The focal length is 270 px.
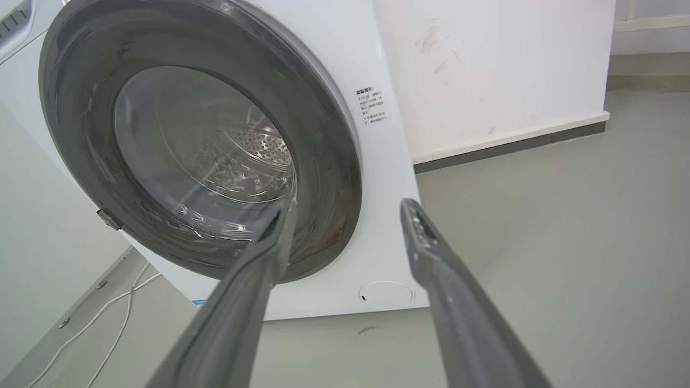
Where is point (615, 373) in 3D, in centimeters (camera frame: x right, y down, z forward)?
(46.4, 31.1, 41.3)

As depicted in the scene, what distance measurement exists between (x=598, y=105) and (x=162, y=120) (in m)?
1.242

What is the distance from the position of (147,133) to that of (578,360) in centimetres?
85.4

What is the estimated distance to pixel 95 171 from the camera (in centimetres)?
43.5

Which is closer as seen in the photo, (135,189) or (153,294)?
(135,189)

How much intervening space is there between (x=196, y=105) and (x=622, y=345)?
2.766ft

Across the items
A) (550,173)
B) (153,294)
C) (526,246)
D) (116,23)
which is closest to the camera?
(116,23)

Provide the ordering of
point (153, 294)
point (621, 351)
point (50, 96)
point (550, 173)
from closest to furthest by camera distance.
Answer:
1. point (50, 96)
2. point (621, 351)
3. point (550, 173)
4. point (153, 294)

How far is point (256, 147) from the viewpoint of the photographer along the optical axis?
45.5 centimetres

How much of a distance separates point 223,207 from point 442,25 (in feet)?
2.650

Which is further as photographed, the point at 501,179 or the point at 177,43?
the point at 501,179

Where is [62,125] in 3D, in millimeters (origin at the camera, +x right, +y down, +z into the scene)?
(-426, -99, 381)

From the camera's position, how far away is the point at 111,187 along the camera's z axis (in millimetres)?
454

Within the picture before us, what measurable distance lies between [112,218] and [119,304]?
34.55 inches

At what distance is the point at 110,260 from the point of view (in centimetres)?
121.1

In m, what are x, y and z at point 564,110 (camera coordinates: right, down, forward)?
(0.752, -0.274, 0.877)

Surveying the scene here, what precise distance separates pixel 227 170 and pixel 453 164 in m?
0.877

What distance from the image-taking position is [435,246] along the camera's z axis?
0.278ft

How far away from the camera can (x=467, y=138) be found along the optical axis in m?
0.985

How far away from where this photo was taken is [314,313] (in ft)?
2.174

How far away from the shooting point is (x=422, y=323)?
0.600 m

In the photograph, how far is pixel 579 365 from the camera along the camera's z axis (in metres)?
0.442

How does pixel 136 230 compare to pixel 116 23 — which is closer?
pixel 116 23
